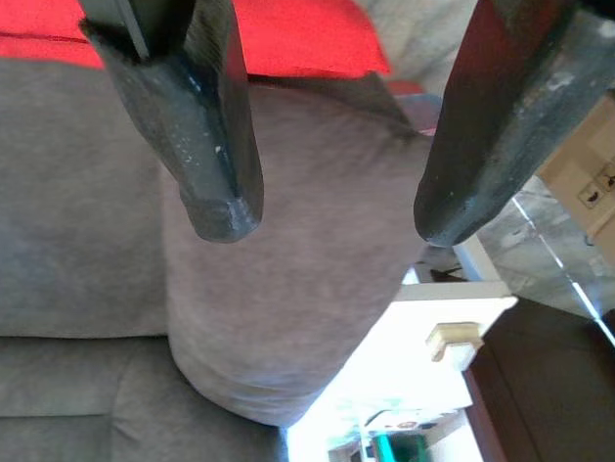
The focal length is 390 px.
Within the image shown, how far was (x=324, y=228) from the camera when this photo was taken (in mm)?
320

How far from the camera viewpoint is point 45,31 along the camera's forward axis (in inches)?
9.65

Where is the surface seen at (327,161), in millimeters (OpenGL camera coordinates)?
(15, 53, -298)

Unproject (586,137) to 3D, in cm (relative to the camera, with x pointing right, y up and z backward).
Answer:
(65.1, 21.9, -88.8)

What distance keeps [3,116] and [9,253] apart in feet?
0.626

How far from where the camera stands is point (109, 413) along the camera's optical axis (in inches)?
24.39

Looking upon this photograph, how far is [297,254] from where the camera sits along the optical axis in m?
0.339

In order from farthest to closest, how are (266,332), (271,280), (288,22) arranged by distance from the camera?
(266,332)
(271,280)
(288,22)

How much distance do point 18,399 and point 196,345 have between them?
324mm

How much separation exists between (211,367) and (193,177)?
56.1cm

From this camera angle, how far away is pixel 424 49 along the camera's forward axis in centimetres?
78.7

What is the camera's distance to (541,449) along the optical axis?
3.288 ft

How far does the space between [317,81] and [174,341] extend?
1.601 ft

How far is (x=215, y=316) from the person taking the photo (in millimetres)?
443

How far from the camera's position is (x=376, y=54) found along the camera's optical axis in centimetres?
31.3

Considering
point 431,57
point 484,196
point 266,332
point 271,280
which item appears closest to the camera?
point 484,196

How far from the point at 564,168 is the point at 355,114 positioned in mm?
861

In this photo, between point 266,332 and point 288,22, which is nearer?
point 288,22

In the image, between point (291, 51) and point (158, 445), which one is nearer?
point (291, 51)

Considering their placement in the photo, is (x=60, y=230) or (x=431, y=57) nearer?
(x=60, y=230)

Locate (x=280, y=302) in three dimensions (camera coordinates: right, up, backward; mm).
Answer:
(-28, -73, -390)

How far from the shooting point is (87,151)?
396 mm

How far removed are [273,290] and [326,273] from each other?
5.9cm
